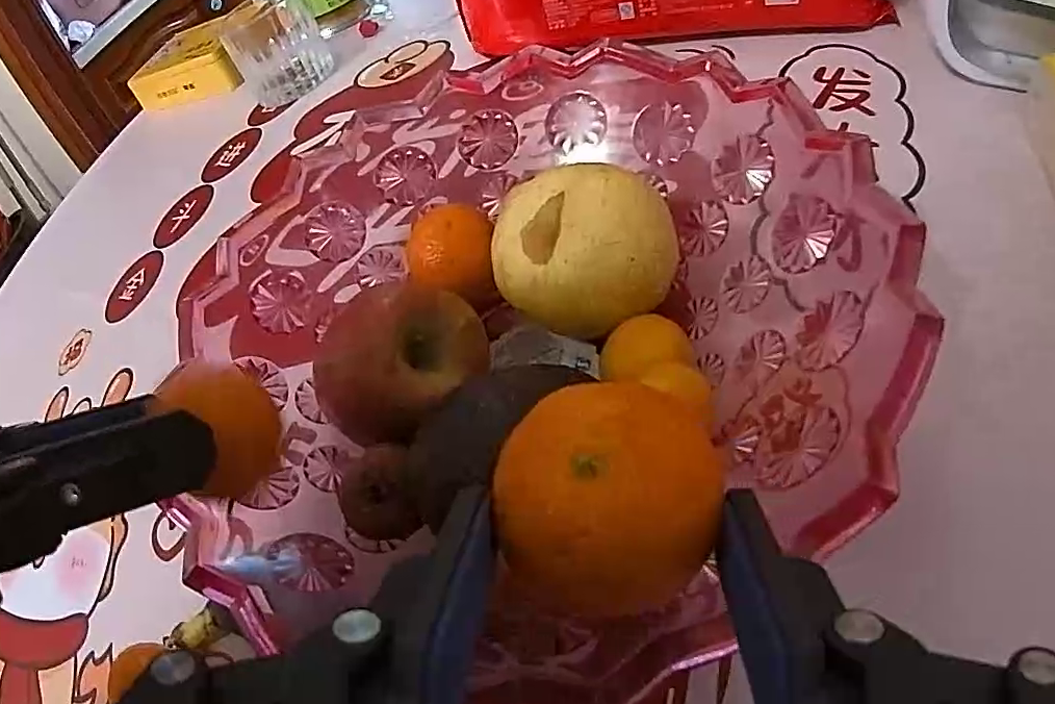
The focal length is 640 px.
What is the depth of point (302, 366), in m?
0.243
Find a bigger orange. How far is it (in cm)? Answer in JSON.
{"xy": [609, 498], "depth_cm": 10.3}
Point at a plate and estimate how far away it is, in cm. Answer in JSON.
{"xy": [905, 290], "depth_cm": 17.0}
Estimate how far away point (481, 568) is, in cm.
10.1
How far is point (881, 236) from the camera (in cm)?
18.6
